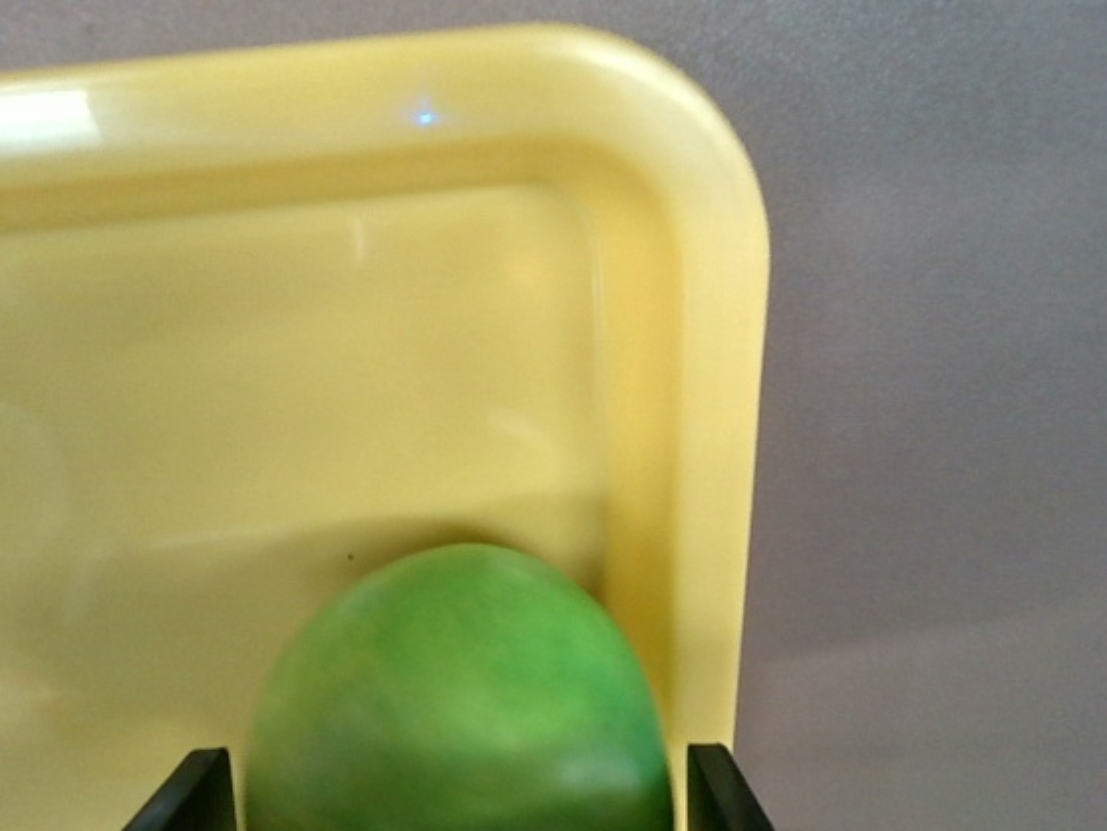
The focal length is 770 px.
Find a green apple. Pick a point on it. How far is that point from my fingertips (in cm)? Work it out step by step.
Where the fingertips would meet: pixel (460, 760), depth ≈ 16.4 cm
Green apple: pixel (456, 766), depth ≈ 12.3 cm
Forward = object depth - fingertip depth = 12.3 - 16.4 = -4.1 cm
Right of the fingertips ≈ 0.2 cm
Down from the fingertips ≈ -1.4 cm
Distance = √(forward² + right² + down²) = √((-4.1)² + 0.2² + (-1.4)²) = 4.3 cm
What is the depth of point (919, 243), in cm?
14.9
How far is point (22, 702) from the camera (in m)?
0.19
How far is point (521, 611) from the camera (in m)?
0.14
